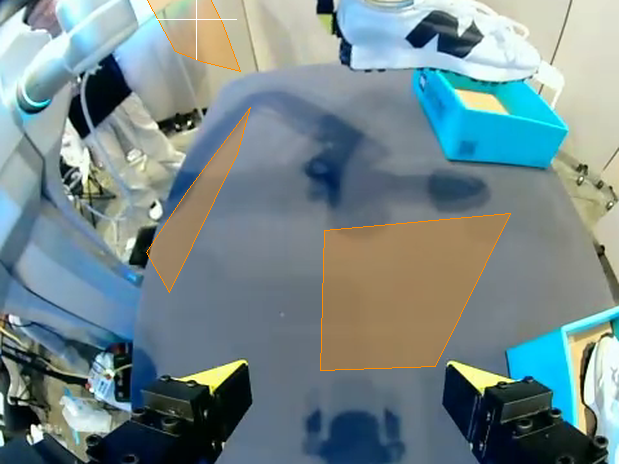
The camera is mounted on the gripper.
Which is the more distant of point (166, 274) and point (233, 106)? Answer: point (233, 106)
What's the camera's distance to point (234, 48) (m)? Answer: 1.736
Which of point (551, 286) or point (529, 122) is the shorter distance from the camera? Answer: point (551, 286)
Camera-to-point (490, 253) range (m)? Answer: 0.398
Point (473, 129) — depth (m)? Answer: 0.446
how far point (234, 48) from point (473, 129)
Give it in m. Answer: 2.024
